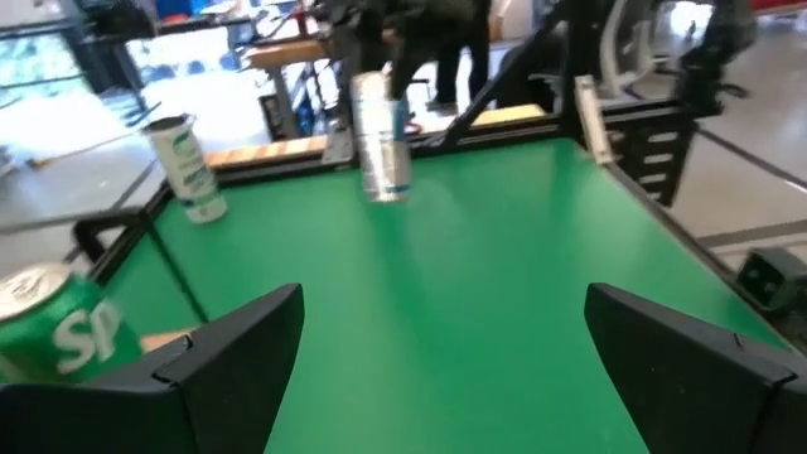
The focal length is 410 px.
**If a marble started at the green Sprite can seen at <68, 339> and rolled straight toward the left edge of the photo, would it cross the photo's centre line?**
No

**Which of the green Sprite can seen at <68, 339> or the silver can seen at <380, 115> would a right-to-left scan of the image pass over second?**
The green Sprite can

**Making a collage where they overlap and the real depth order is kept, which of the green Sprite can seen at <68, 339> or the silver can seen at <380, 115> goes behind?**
The silver can

